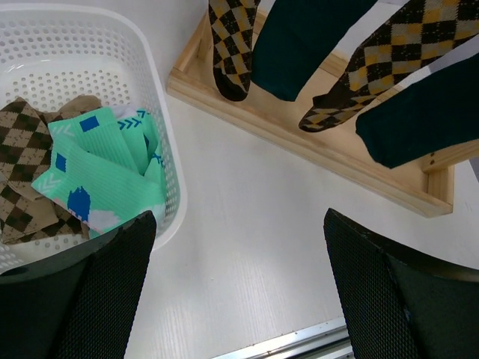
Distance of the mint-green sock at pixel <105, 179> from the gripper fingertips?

About 10.0 inches.

